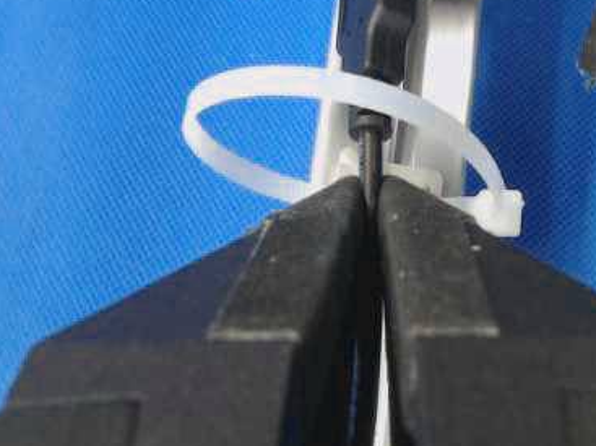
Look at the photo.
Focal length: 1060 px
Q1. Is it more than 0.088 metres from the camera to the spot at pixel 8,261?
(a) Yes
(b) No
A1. a

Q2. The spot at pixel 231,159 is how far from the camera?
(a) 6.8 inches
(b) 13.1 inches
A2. a

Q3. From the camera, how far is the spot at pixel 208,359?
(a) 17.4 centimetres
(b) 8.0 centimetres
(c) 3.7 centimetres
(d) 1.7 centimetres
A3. b

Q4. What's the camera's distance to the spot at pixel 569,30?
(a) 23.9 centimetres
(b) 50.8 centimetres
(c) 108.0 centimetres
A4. a

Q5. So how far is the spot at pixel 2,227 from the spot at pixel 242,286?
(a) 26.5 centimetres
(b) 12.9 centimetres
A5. b

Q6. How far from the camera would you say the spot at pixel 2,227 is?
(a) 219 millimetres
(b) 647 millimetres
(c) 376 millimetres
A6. a

